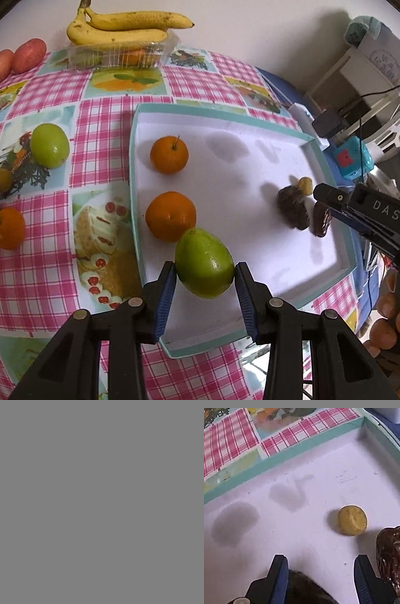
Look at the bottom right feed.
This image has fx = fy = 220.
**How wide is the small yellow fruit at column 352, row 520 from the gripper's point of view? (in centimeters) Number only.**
2.5

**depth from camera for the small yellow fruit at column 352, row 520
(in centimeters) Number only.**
17.9

